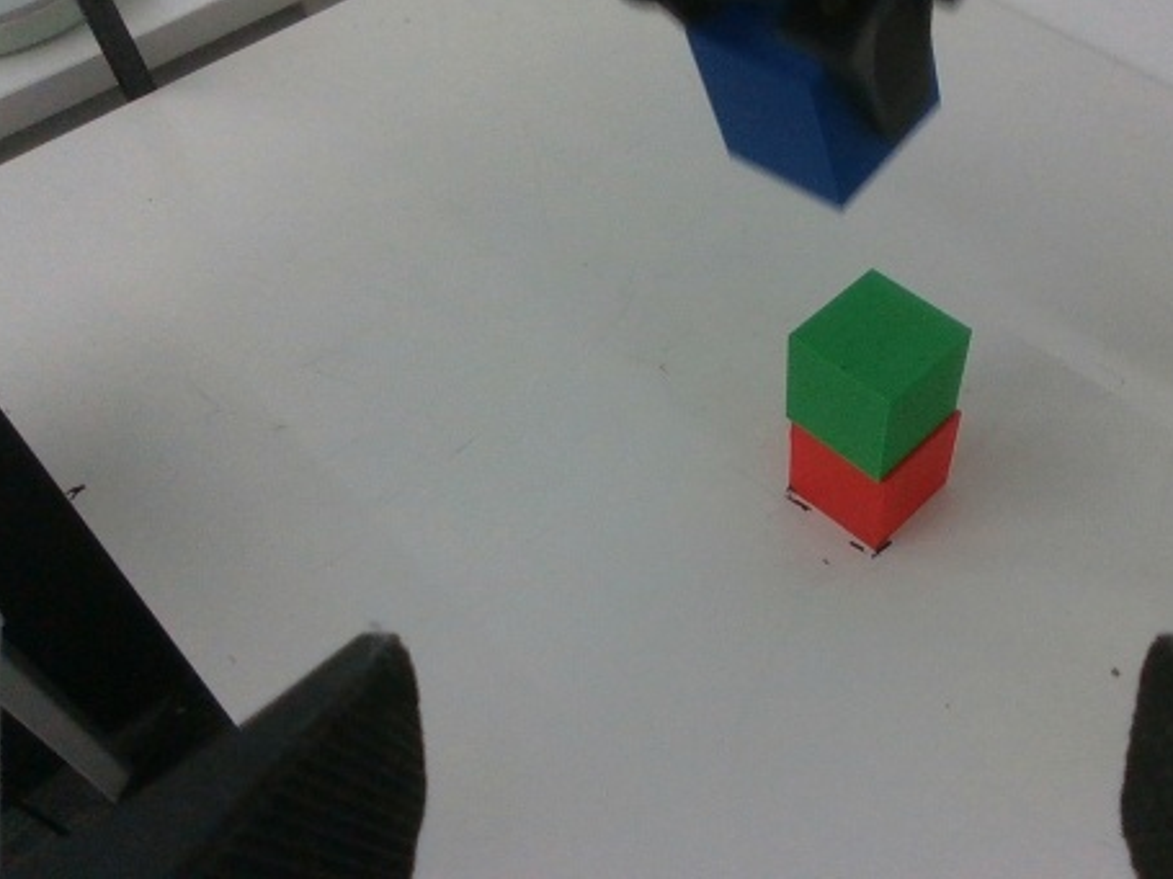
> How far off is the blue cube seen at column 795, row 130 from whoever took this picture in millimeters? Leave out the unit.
327
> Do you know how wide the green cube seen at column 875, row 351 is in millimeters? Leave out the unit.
67
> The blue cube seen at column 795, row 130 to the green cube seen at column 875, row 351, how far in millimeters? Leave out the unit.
124
